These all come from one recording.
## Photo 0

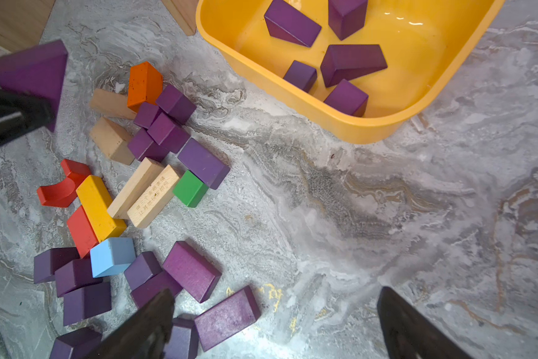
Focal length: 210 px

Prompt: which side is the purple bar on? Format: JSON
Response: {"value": "left"}

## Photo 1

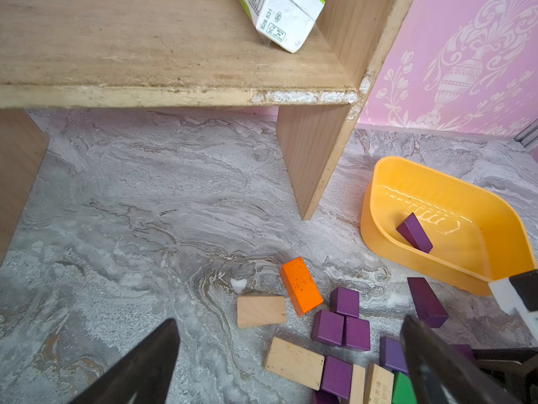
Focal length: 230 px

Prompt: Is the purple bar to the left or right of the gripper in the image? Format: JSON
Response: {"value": "right"}

